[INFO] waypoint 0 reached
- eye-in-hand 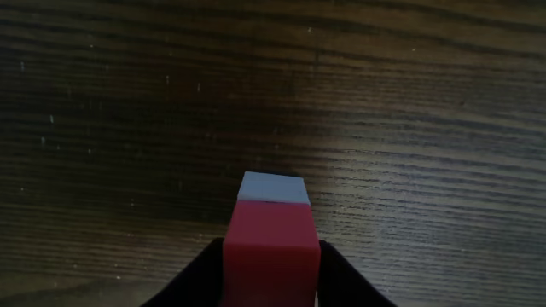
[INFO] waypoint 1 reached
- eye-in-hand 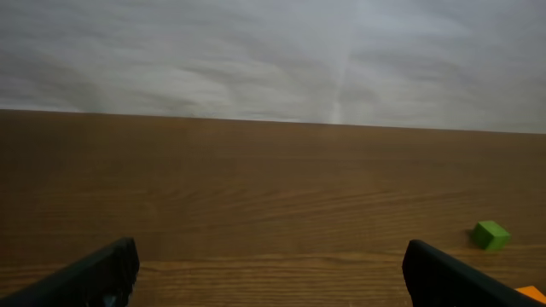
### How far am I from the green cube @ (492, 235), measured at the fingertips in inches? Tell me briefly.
15.2 in, roughly.

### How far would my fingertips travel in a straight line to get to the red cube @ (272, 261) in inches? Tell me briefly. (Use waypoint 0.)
It measures 1.0 in.

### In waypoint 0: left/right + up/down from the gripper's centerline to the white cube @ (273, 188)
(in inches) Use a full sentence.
Move 0.0 in to the right and 0.6 in up to align with the white cube @ (273, 188).

